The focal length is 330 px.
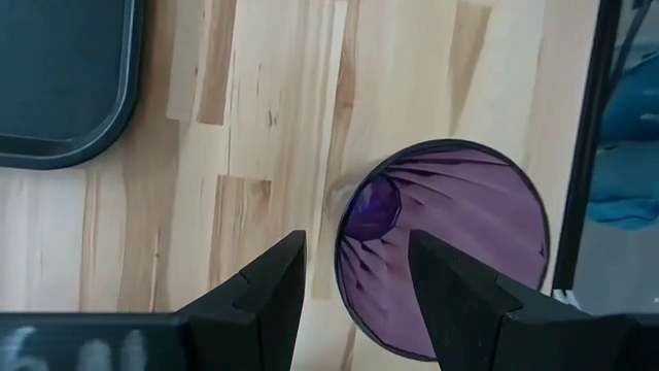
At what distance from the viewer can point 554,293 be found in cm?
32.9

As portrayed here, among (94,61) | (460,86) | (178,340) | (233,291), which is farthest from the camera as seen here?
(460,86)

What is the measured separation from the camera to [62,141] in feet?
0.850

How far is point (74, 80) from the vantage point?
0.847 ft

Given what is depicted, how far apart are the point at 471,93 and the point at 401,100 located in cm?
6.8

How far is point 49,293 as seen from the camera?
0.265 m

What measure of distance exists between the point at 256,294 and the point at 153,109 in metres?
0.255

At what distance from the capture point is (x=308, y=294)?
0.296 meters

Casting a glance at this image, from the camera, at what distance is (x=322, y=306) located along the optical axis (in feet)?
0.980

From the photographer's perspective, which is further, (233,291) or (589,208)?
(589,208)

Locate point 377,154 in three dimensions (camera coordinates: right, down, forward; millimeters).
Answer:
(40, -30, 297)

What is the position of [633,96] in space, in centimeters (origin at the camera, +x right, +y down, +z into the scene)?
(29.8, -9.1, 32.6)

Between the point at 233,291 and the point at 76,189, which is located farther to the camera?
the point at 76,189

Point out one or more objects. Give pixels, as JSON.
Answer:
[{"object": "cup", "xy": [476, 214]}]

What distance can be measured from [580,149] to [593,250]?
103 millimetres

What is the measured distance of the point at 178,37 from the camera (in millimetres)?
267

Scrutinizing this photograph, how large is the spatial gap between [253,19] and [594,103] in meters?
0.330

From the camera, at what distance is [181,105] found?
27.1 centimetres
